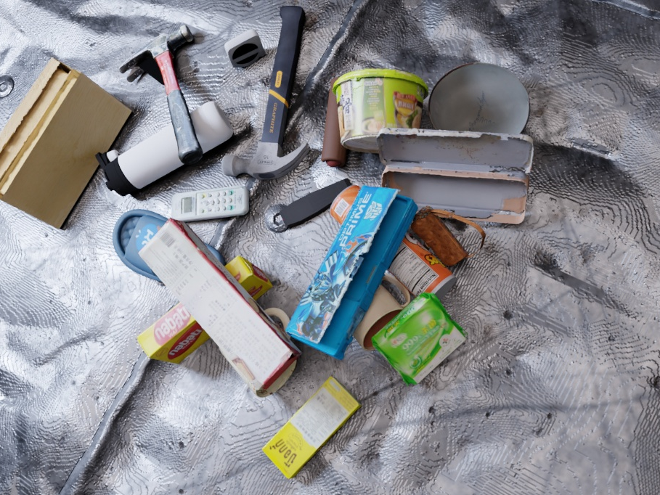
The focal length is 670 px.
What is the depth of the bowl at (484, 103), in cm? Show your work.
Edge pixels: (428, 100), (529, 100)
Real size parallel to the image plane ≈ 15.4 cm
Size in the image = 529 - 428 = 101 px
Depth = focal length × real size / size in the image = 670 × 15.4 / 101 = 102.2 cm
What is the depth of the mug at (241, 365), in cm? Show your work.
Edge pixels: (289, 317), (241, 377)
Real size parallel to the image plane ≈ 11.5 cm
Size in the image = √((289 - 241)² + (377 - 317)²) = 77 px
Depth = focal length × real size / size in the image = 670 × 11.5 / 77 = 100.1 cm
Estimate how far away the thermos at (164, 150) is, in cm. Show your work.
Edge pixels: (106, 177), (227, 120)
Real size parallel to the image plane ≈ 22.7 cm
Size in the image = √((227 - 106)² + (177 - 120)²) = 134 px
Depth = focal length × real size / size in the image = 670 × 22.7 / 134 = 113.5 cm
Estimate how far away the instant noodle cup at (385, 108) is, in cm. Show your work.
Edge pixels: (331, 91), (428, 91)
Real size parallel to the image plane ≈ 14.8 cm
Size in the image = 428 - 331 = 97 px
Depth = focal length × real size / size in the image = 670 × 14.8 / 97 = 102.2 cm
